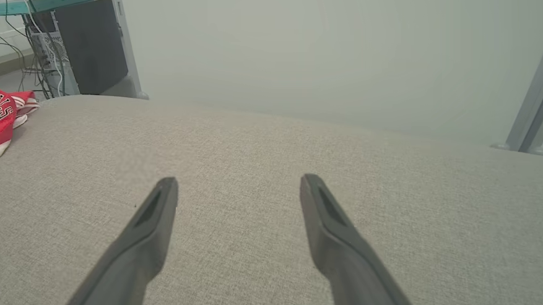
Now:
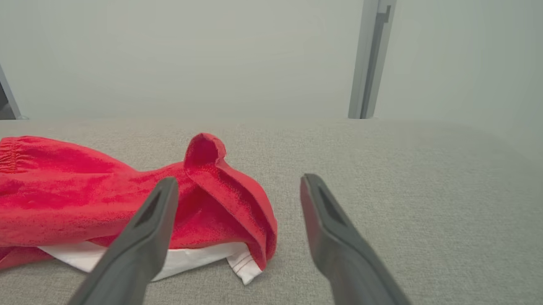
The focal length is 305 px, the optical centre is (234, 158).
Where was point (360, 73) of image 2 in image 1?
[537, 92]
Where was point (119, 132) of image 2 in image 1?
[247, 132]
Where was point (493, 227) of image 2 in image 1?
out of view
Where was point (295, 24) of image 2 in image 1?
[460, 22]
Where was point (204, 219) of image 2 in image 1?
hidden
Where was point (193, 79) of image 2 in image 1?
[317, 75]
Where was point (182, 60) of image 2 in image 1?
[309, 53]
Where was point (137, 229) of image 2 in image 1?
on the gripper
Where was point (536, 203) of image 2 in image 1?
out of view
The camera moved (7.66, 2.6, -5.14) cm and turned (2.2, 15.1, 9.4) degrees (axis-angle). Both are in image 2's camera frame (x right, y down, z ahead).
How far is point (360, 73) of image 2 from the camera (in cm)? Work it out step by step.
Match in image 1: (537, 92)
Lens distortion: too large to triangulate
Depth by eye ≈ 74.0 cm
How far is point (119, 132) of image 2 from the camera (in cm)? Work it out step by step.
Match in image 1: (247, 132)
Lens distortion: small
Without the rotation = (247, 132) rotated by (-2.2, -15.1, -9.4) degrees = (162, 148)
Parallax in x = 162 - 119 = 43 px
Pixels from centre = 162 - 234 = -72 px
Depth = (focal length · move right - pixels from centre · move ahead) / parallax = (305 · 7.66 - (-72) · (-5.14)) / 43 = (2336.3 - 370.08) / 43 = 1966.22 / 43 = 45.7 cm
